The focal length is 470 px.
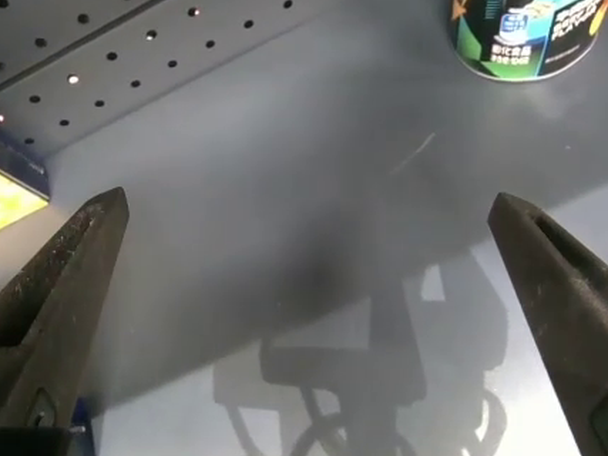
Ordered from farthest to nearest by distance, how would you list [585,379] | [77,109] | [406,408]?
[77,109], [406,408], [585,379]

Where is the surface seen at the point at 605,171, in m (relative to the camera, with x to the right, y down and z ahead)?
(0.125, -0.023, 0.202)

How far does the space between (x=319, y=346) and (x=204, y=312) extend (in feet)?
0.175

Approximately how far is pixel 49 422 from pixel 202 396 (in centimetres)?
11.7

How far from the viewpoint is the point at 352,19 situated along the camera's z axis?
257 mm

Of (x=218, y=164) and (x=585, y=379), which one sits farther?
(x=218, y=164)

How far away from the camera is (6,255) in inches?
9.36

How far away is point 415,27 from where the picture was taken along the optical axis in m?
0.248

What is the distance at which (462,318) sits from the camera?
187mm

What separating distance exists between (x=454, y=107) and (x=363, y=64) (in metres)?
0.052

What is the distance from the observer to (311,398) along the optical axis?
18.4cm

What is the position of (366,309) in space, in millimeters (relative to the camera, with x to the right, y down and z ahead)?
(25, 34, 194)

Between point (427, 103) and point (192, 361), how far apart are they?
0.529ft

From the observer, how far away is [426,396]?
0.178m

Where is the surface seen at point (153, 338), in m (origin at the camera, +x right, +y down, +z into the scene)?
(-0.068, 0.049, 0.204)

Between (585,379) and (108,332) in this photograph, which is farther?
(108,332)

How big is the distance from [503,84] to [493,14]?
3.5cm

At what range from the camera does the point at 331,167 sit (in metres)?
0.223

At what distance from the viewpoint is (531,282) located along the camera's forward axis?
0.365ft

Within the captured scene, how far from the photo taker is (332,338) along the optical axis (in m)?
0.192

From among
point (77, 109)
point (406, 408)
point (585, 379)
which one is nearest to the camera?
point (585, 379)

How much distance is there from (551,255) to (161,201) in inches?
7.10

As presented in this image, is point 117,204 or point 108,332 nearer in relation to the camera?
point 117,204
